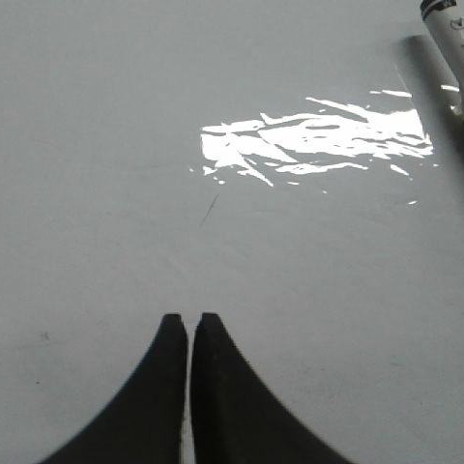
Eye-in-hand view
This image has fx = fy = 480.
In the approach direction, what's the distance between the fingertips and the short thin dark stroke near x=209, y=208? Something like 10.3 cm.
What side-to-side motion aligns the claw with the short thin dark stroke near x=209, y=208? Looks like 1.0 cm to the right.
